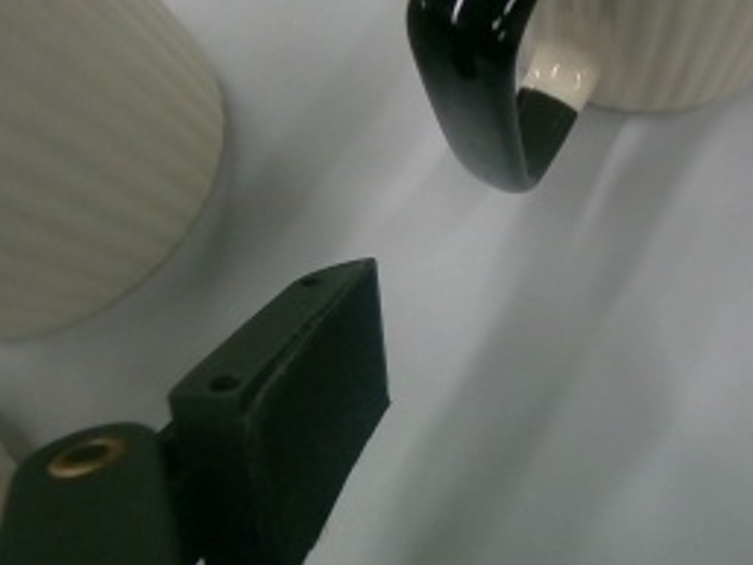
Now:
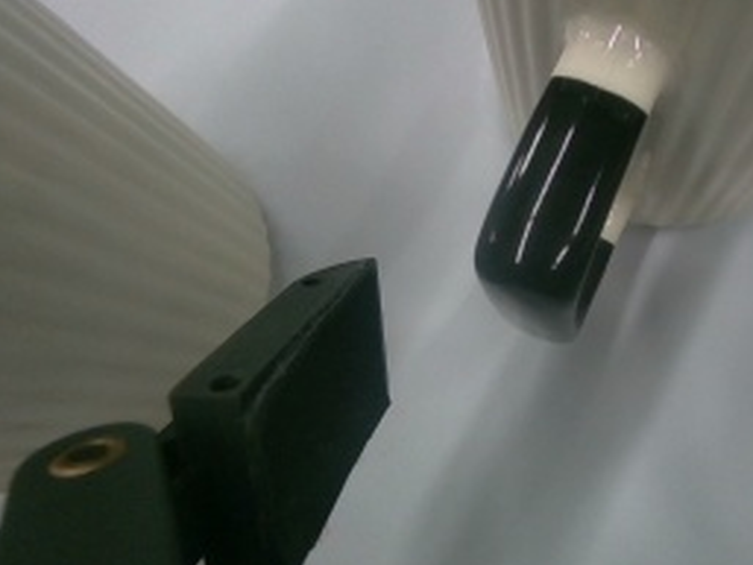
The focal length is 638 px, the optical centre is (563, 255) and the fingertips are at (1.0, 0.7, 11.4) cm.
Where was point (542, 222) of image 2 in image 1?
out of view
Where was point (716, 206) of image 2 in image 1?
[685, 85]
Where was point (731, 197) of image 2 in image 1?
[700, 73]
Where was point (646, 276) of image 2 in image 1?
[613, 168]
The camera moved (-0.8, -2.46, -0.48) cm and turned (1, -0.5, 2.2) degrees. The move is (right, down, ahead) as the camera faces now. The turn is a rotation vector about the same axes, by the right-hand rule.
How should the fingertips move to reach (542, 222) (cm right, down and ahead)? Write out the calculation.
Same point in image 1: out of view, so can't triangulate
Estimated depth: about 7.9 cm
Right of the camera = (x - centre x) * depth / focal length = (542 - 563) * 7.9 / 638 = -0.3 cm
Down from the camera = (y - centre y) * depth / focal length = (222 - 255) * 7.9 / 638 = -0.4 cm
Offset = (right, down, depth) - fingertips = (-0.3, -0.4, 7.9) - (1.0, 0.7, 11.4) = (-1.3, -1.1, -3.5) cm
If I closed now, would that point be between the fingertips? no
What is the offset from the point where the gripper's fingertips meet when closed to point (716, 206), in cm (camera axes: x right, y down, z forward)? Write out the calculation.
Same point in image 1: (685, 85)
Lens distortion: small
With the camera's turn undone = (685, 85) rotated by (-1, 0.5, -2.2) degrees = (684, 92)
Disparity in y = 92 - 206 = -114 px
Pixels from centre = 92 - 255 = -163 px
Depth = (focal length * move down - pixels from centre * move ahead) / disparity = (638 * (-2.46) - (-163) * (-0.48)) / (-114) = (-1569.48 - 78.24) / (-114) = -1647.72 / (-114) = 14.5 cm
Right of the camera = (x - centre x) * depth / focal length = (716 - 563) * 14.5 / 638 = 3.5 cm
Down from the camera = (y - centre y) * depth / focal length = (206 - 255) * 14.5 / 638 = -1.1 cm
Offset = (right, down, depth) - fingertips = (3.5, -1.1, 14.5) - (1.0, 0.7, 11.4) = (2.5, -1.8, 3.1) cm
If I closed now, would that point be between the fingertips? no
